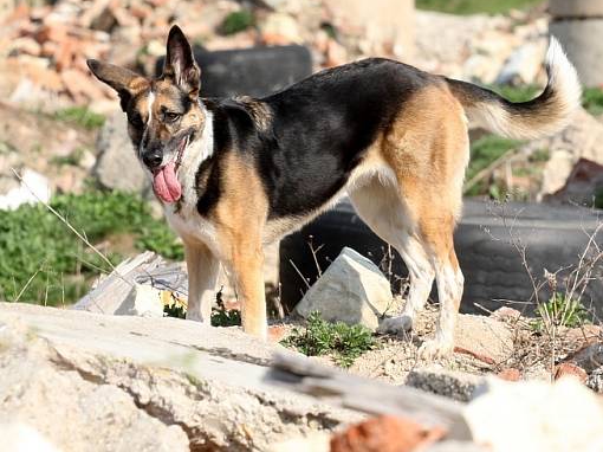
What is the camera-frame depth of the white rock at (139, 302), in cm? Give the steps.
Edge pixels: (117, 309), (163, 309)
Real size parallel to the image plane ≈ 18.9 cm
Size in pixels = 163 - 117 = 46 px
Focal length ≈ 2960 px
Depth = focal length * real size / size in pixels = 2960 * 18.9 / 46 = 1216.2 cm
